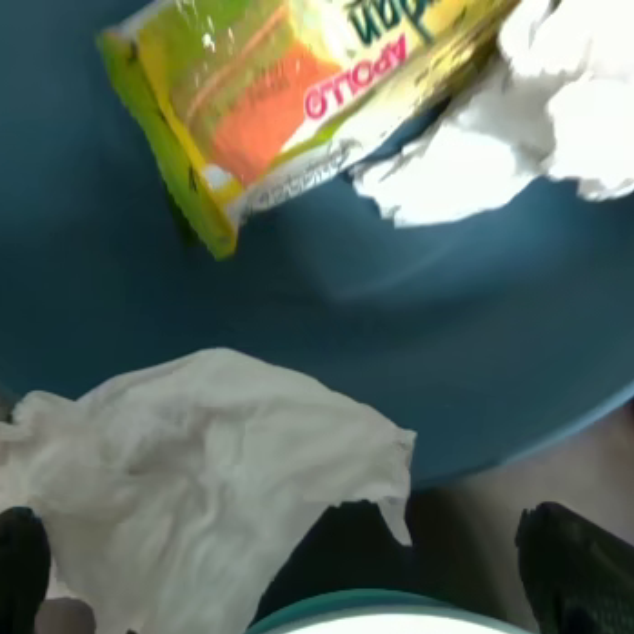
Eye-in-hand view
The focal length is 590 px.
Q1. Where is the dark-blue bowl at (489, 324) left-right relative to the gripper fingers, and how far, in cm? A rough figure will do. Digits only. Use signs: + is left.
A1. -5

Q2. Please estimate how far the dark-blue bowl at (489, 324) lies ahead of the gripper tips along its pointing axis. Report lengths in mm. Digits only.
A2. 50

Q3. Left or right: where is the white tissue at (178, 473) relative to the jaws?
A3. left

